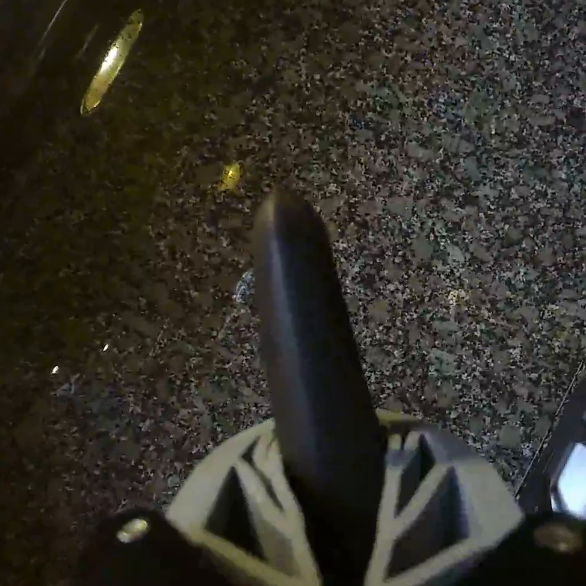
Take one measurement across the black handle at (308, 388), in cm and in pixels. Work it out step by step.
Actual size: about 1.8 cm
Edges: (269, 400), (363, 373)
Size in pixels = sqrt((363 - 269)^2 + (400 - 373)^2) = 98 px
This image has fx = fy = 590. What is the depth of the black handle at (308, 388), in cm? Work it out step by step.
Distance from the camera = focal length * actual size / size in pixels = 590 * 1.8 / 98 = 10.8 cm
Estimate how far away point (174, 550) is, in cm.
7.5
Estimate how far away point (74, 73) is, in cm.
50.5
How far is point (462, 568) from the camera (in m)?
0.075
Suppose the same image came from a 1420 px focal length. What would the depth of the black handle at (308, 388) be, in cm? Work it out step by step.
Distance from the camera = focal length * actual size / size in pixels = 1420 * 1.8 / 98 = 26.1 cm
